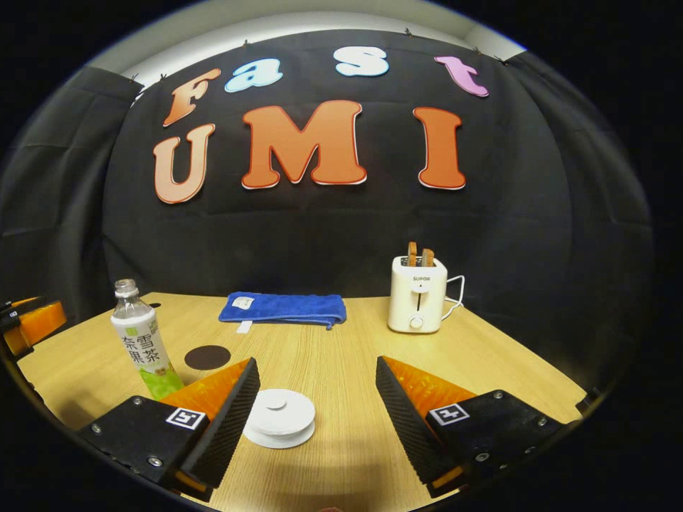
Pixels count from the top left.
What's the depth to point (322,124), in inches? 23.7 inches
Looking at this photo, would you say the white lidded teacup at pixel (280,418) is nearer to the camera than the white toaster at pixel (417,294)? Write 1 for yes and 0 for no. 1
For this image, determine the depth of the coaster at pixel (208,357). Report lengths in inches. 13.4 inches
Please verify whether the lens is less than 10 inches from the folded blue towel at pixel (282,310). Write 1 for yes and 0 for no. 0
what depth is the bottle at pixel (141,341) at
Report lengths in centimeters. 15.3 centimeters
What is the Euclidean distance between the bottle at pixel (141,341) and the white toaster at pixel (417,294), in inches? 18.8 inches
